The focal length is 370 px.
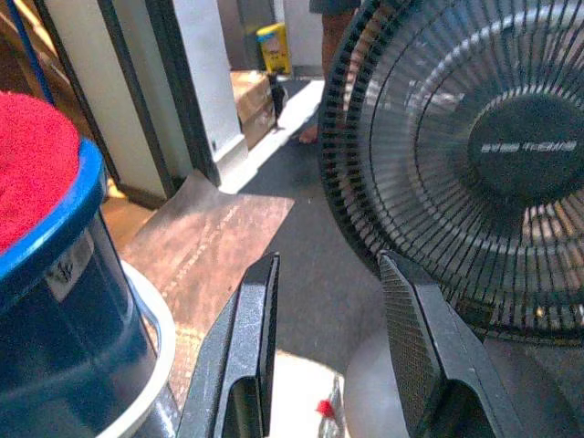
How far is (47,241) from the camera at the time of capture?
0.166m

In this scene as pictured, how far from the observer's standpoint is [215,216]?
1076 millimetres

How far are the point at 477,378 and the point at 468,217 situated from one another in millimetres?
278

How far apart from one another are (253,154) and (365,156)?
107.2cm

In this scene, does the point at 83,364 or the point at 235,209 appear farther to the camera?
the point at 235,209

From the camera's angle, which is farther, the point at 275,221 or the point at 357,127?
the point at 275,221

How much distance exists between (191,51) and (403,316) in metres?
1.084

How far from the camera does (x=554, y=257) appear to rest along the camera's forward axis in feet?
0.997

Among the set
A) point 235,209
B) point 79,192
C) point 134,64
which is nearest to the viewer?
point 79,192

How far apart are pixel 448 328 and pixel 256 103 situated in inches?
55.04

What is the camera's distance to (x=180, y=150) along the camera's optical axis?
3.611 feet

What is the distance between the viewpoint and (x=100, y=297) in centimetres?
22.3

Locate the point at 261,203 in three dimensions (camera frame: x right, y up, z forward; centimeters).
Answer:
(-9.3, 3.3, 111.0)

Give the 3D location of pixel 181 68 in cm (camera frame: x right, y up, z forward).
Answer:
(-30.0, 39.3, 99.1)

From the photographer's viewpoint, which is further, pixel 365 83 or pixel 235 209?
pixel 235 209

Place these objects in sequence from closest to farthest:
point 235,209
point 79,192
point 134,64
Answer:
point 79,192
point 134,64
point 235,209

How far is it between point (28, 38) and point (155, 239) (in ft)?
2.259

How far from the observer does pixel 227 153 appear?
1.220 meters

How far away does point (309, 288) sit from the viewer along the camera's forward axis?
841 millimetres

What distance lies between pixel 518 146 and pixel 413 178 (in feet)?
0.268

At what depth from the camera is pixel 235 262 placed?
92.8 centimetres

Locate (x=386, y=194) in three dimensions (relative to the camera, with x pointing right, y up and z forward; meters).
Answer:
(0.086, 0.019, 0.341)

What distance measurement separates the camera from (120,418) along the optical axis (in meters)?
0.242
